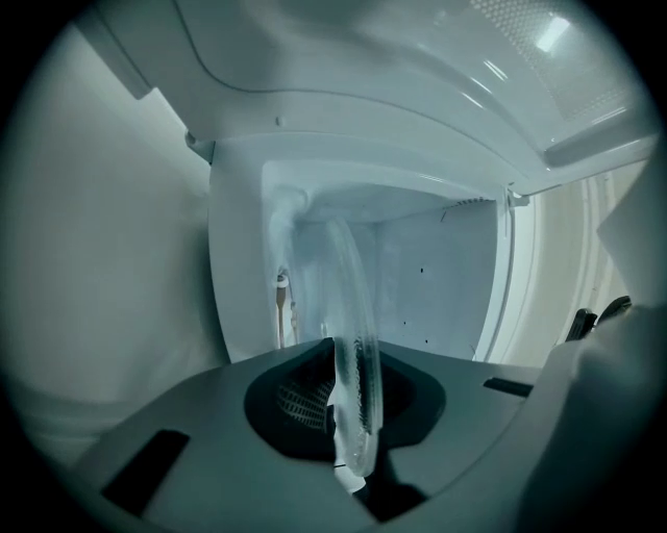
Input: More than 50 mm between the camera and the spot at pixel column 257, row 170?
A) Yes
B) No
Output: A
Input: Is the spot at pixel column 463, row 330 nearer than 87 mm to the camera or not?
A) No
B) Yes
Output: A
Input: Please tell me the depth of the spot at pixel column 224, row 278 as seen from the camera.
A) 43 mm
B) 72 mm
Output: B
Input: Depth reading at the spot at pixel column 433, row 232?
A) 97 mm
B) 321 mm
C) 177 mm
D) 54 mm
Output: C
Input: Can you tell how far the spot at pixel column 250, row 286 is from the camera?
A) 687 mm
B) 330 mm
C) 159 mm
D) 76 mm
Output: D
